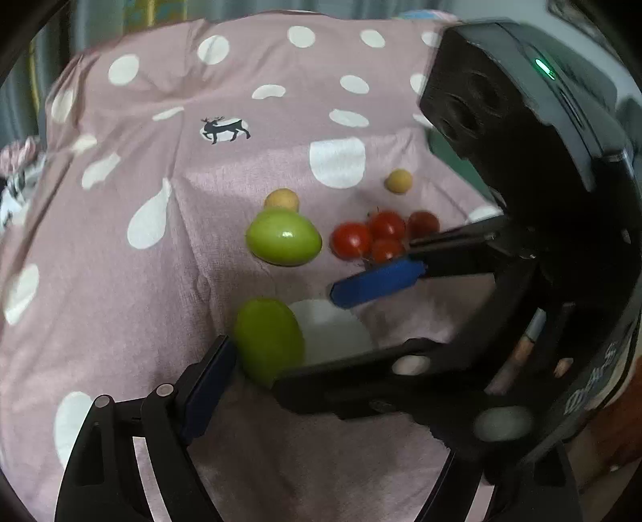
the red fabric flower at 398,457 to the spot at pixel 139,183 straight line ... not visible
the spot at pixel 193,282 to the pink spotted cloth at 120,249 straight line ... 100 millimeters
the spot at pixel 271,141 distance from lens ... 268 millimeters
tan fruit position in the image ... 281,199
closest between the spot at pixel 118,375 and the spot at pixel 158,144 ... the spot at pixel 118,375
